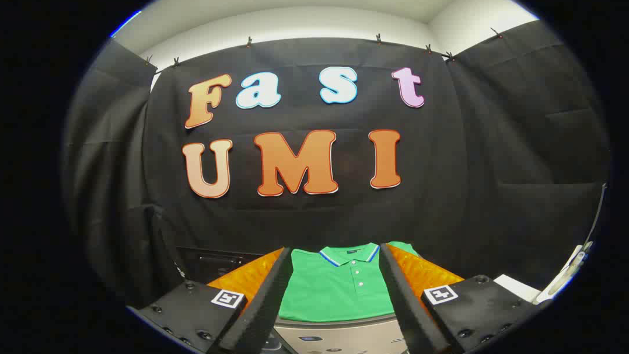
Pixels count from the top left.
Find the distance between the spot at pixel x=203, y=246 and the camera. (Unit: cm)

The depth of the spot at pixel x=203, y=246 is 87.1 cm.

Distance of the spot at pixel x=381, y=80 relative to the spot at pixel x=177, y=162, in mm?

The spot at pixel x=381, y=80 lies at a distance from the spot at pixel x=177, y=162 of about 1212 mm.

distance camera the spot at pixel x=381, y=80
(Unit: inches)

From where the picture was taken, the spot at pixel x=381, y=80 is about 32.8 in away.

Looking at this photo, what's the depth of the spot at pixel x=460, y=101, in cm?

The camera is separated from the spot at pixel x=460, y=101 by 81.9 cm.

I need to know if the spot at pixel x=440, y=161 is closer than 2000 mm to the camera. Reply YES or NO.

YES

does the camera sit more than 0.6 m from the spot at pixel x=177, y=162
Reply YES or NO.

YES

